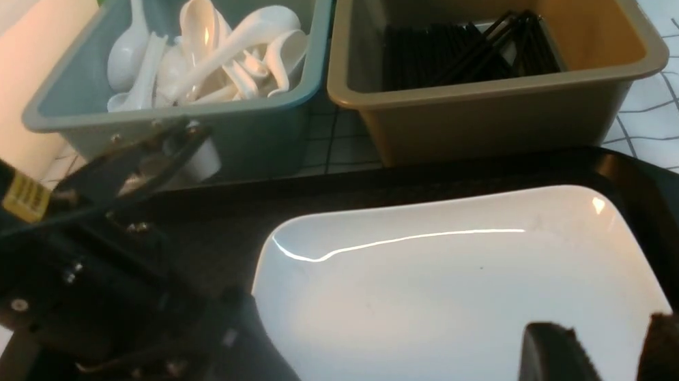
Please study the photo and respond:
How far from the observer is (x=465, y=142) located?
470 mm

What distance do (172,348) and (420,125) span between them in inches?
9.79

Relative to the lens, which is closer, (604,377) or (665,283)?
(604,377)

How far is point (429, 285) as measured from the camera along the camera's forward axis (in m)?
0.41

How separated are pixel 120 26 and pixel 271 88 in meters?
0.21

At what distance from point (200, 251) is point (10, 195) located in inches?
9.38

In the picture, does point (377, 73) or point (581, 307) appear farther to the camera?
point (377, 73)

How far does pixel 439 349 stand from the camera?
0.37m

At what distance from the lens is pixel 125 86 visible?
2.008 feet

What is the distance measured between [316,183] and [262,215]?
0.164 ft

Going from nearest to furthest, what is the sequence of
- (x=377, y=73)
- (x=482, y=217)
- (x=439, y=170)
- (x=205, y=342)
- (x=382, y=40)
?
1. (x=205, y=342)
2. (x=482, y=217)
3. (x=439, y=170)
4. (x=377, y=73)
5. (x=382, y=40)

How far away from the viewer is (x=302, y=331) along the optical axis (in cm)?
40.0

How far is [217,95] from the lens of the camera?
55.1 cm

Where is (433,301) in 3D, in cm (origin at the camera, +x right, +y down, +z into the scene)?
(6.1, 7.3, 40.0)

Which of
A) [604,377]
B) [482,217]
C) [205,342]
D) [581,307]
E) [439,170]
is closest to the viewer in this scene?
[205,342]

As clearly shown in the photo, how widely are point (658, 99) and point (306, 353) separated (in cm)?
37.5

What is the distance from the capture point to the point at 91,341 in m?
0.28

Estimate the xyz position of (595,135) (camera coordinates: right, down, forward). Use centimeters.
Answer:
(19.6, -4.2, 46.5)

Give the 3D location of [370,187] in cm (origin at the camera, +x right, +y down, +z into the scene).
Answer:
(2.4, -0.2, 49.2)

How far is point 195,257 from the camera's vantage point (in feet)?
1.55

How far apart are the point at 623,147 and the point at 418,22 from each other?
30.3 cm

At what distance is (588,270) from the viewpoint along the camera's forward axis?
1.291 ft

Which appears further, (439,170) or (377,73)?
(377,73)
